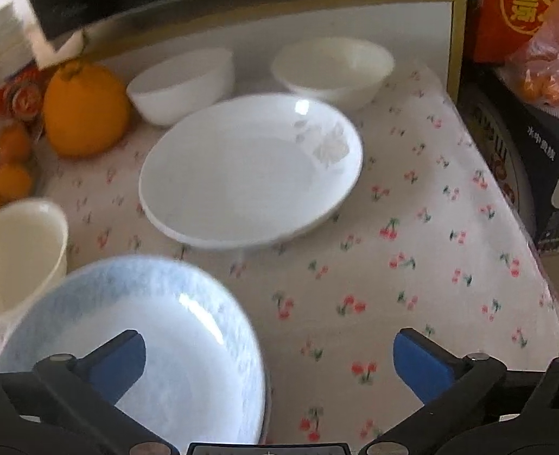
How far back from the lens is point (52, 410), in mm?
Roughly 69 millimeters from the viewpoint.
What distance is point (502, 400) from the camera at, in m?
Around 0.074 meters.
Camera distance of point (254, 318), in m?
Roughly 0.251 meters.
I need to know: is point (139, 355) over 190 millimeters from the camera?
no
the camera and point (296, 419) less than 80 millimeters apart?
no
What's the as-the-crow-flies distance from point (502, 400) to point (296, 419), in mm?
Around 152 millimeters, point to point.
